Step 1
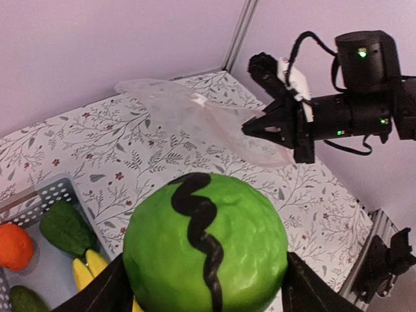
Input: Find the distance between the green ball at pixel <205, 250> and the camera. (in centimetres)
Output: About 6.5 cm
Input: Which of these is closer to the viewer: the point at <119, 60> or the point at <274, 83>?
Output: The point at <274, 83>
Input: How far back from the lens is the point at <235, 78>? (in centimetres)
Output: About 80.4 cm
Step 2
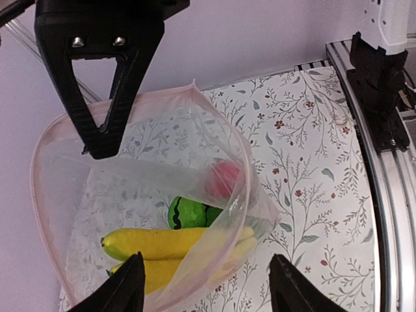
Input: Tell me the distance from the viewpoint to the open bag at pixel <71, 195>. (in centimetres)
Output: About 57.8 cm
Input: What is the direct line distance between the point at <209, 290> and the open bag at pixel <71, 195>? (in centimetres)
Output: About 50.0 cm
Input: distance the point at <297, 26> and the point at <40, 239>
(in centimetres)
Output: About 84.8 cm
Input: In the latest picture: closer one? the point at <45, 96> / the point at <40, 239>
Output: The point at <40, 239>
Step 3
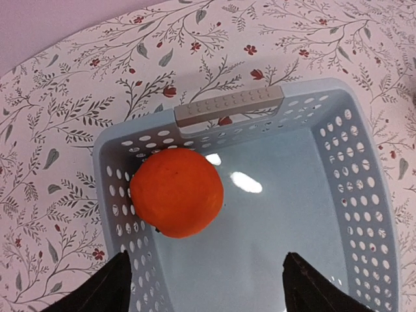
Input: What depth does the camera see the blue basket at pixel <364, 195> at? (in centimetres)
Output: About 15.5 cm
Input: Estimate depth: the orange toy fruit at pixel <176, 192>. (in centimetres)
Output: About 15.3 cm
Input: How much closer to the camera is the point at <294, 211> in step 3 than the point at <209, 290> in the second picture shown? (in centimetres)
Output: 10.2 cm
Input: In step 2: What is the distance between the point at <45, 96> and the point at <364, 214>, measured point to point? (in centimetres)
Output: About 81.0 cm
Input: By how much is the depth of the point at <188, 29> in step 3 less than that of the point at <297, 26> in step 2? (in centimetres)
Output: 15.7 cm
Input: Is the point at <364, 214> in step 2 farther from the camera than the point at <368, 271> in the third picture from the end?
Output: No
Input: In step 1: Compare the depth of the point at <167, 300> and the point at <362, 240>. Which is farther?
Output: The point at <362, 240>
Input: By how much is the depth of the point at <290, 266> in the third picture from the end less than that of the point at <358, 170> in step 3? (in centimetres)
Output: 8.1 cm
